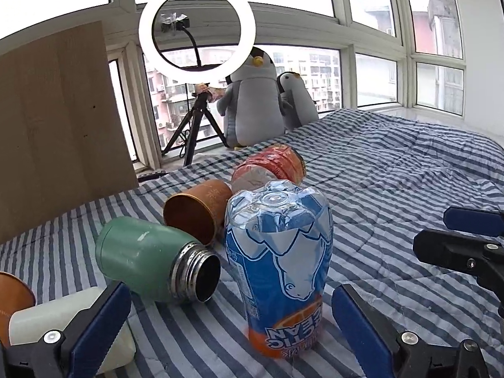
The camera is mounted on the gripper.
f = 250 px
**Question:** Let's figure out how wide the blue plastic bottle is. Round it.
**Answer:** Approximately 0.06 meters.

**Question:** Of the green steel flask and the blue plastic bottle, which sits deeper in the scene?
**Answer:** The green steel flask.

**Question:** I'm trying to figure out if the striped bed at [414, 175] or the white cup is closer to the camera. Which?
**Answer:** The white cup.

